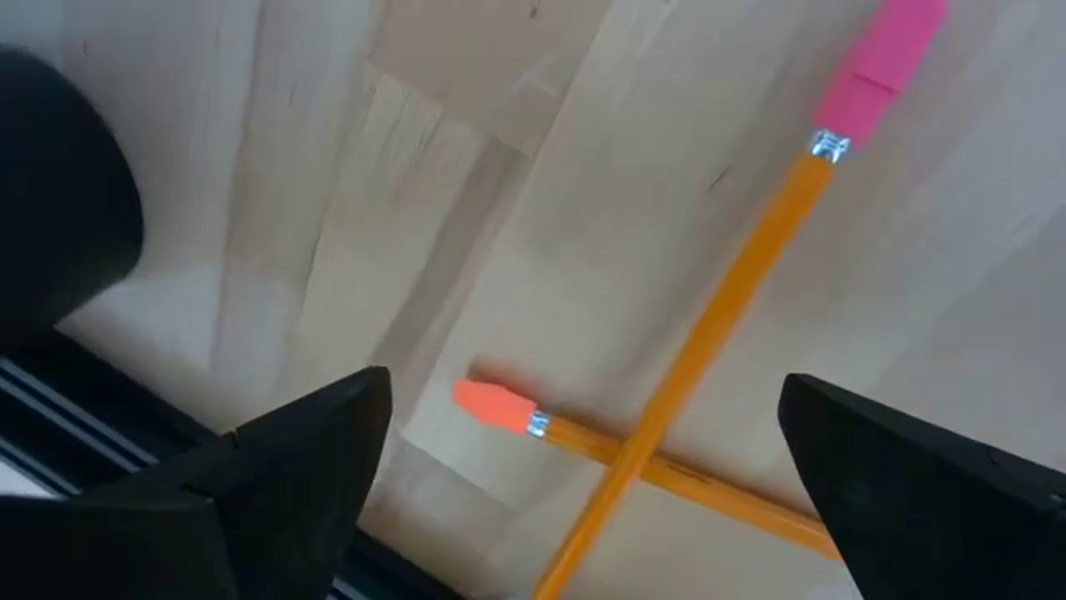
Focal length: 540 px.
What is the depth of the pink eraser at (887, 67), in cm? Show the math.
Physical size ~ 1.2 cm
Edge pixels: (853, 46), (909, 81)
Size in the image = sqrt((909 - 853)**2 + (81 - 46)**2) = 66 px
Distance from the camera = focal length * physical size / size in the image = 540 * 1.2 / 66 = 9.8 cm
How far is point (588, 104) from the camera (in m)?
0.119
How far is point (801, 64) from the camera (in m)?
0.104
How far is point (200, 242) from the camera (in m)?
0.174
